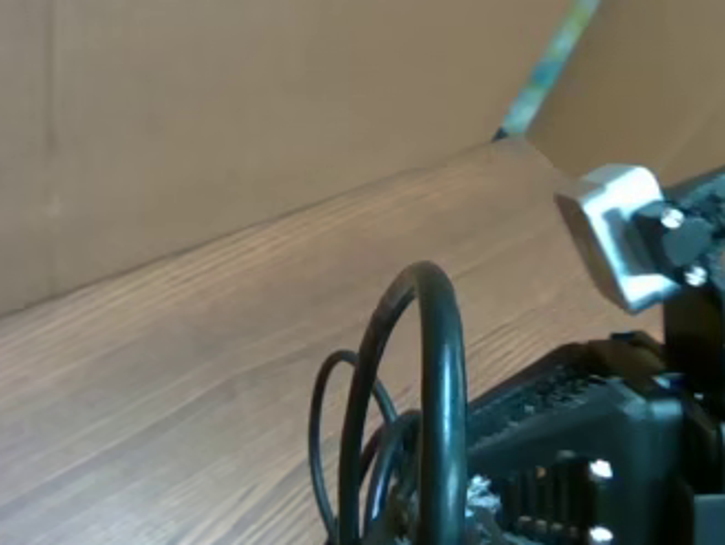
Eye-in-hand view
Operator: How far into the scene is pixel column 589, row 36, counting from the camera? Use cm. No need to be exact.
Robot: 101 cm.
Operator: Need the farther of pixel column 637, row 226 and pixel column 364, row 25 from the camera.
Robot: Pixel column 364, row 25.
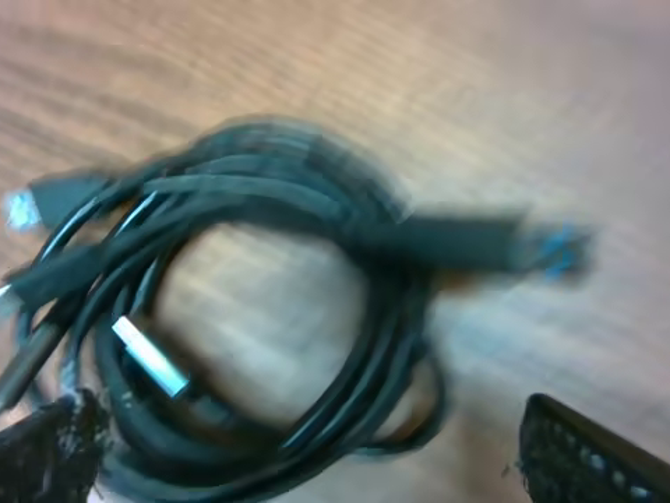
Operator: How far into the scene is pixel column 637, row 222, counting from the camera? Use cm. No need to be exact.
Robot: 14 cm.
Operator: Need the farther of pixel column 563, row 323 and pixel column 102, row 106 from the camera.
Robot: Pixel column 102, row 106.
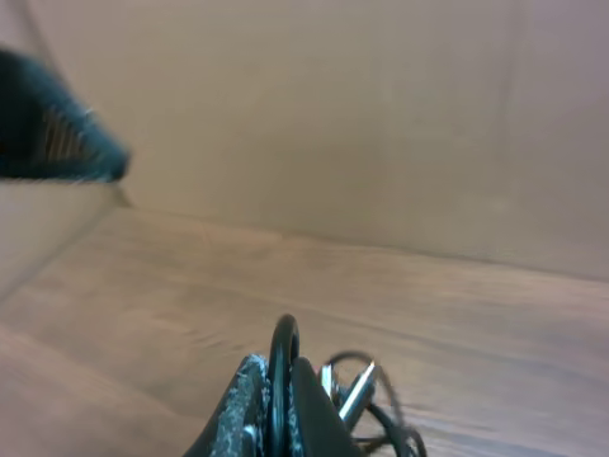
Operator: How far into the scene is pixel column 511, row 316, counting from the camera? Use cm. No need to be exact.
Robot: 56 cm.
Operator: Need the farther of pixel column 546, row 338 and pixel column 202, row 170 from the camera.
Robot: Pixel column 202, row 170.
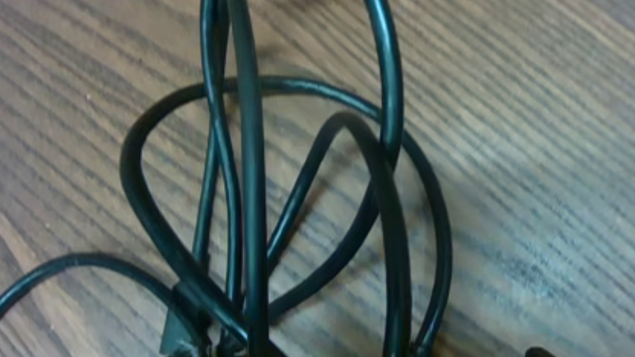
Operator: How far into the scene is pixel column 547, row 283, counting from the camera? Use cm. No need to be exact.
Robot: 15 cm.
Operator: Need the farther of pixel column 211, row 183 and pixel column 605, row 176 from the camera.
Robot: Pixel column 211, row 183.
